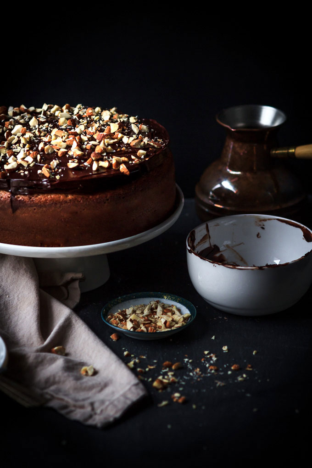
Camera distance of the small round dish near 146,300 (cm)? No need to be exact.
approx. 81 cm
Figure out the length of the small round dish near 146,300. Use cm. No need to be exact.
approx. 10 cm
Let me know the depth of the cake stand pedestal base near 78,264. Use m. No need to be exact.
approx. 0.84 m
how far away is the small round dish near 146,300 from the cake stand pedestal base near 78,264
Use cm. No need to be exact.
approx. 9 cm
